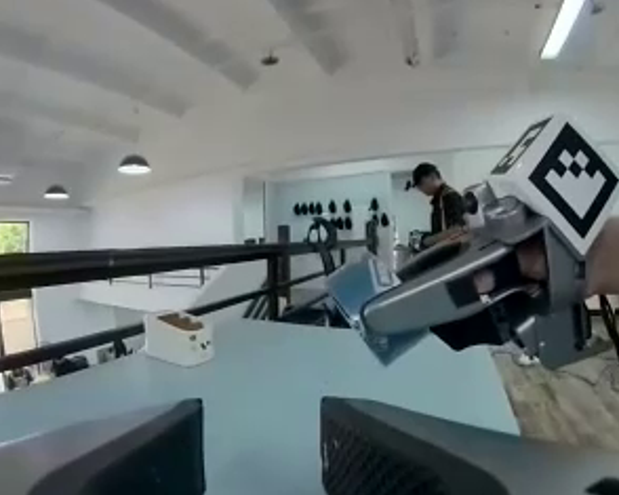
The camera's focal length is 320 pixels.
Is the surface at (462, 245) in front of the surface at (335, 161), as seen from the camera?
Yes
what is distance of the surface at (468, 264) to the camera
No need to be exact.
Around 19 centimetres
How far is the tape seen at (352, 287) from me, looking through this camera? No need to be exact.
Around 23 centimetres
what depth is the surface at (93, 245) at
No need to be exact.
Around 617 centimetres
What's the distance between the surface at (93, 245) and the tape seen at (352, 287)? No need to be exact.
Around 767 centimetres
